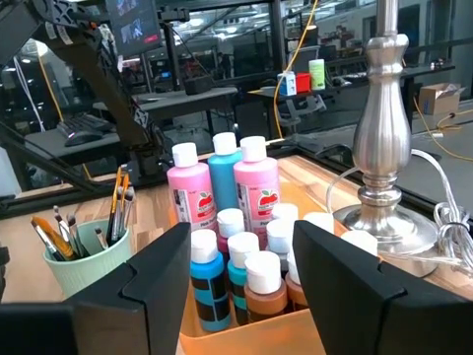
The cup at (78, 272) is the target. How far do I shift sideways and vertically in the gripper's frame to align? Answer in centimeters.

left: 13.9 cm, down: 12.9 cm

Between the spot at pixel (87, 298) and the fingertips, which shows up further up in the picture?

the fingertips

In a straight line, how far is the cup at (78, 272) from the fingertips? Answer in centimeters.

24.1 cm

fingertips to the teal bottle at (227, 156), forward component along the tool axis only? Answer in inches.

10.9 in

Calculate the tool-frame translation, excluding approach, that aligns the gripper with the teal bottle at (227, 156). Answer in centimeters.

right: 0.1 cm, down: 5.5 cm

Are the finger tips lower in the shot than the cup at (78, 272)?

no

